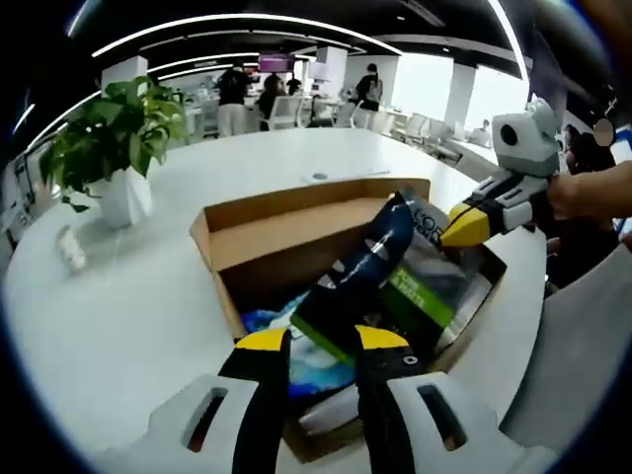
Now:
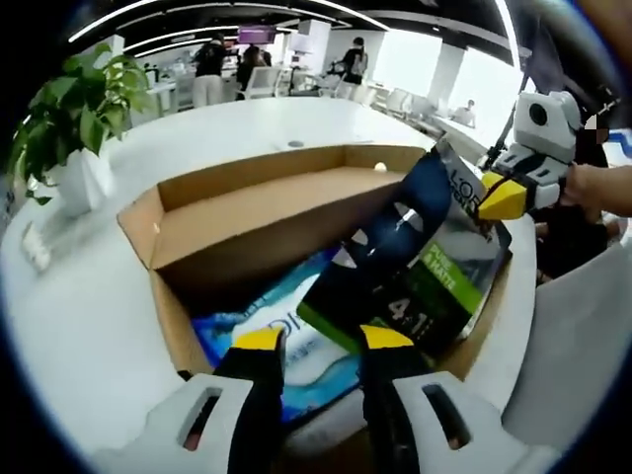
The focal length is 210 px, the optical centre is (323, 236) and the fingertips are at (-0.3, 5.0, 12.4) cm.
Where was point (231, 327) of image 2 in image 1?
[268, 321]
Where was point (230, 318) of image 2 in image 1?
[269, 314]
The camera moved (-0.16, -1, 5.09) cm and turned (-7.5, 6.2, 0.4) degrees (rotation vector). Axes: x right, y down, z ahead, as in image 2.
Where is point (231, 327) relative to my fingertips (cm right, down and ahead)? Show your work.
In image 1: (268, 321)
Lens distortion: too large to triangulate
Estimated depth: about 13.6 cm
Right of the camera: about -6.9 cm
Down from the camera: about 6.8 cm
From the fingertips = (right, down, depth) - fingertips = (-6.9, 6.8, 13.6) - (-0.3, 5.0, 12.4) = (-6.6, 1.8, 1.2) cm
Between the fingers? no
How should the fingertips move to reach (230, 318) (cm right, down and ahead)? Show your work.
In image 1: (269, 314)
Lens distortion: too large to triangulate
Estimated depth: about 13.9 cm
Right of the camera: about -7.0 cm
Down from the camera: about 6.2 cm
From the fingertips = (right, down, depth) - fingertips = (-7.0, 6.2, 13.9) - (-0.3, 5.0, 12.4) = (-6.7, 1.2, 1.5) cm
Between the fingers? no
